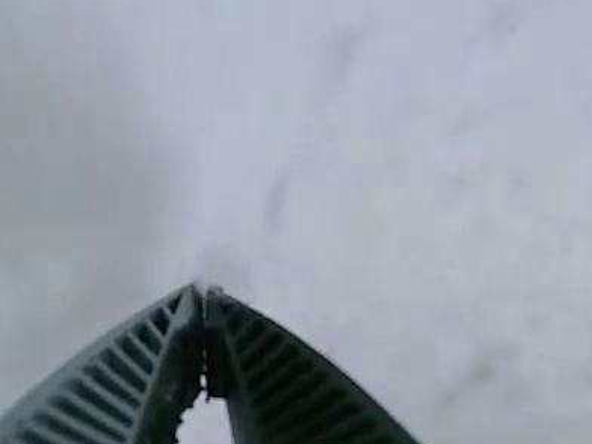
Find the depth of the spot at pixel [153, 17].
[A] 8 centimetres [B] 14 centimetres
[B]
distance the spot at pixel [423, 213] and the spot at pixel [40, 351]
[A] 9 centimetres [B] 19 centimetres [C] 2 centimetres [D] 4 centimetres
[A]
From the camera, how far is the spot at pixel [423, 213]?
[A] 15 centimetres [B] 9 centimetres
[A]
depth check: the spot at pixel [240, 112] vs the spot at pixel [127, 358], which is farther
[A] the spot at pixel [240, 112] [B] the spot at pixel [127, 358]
[A]
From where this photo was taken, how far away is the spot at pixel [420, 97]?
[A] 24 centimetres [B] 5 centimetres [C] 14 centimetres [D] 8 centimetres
[C]
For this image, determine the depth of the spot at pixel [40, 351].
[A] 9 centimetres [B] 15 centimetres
[B]
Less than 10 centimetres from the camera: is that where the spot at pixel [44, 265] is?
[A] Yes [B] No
[B]
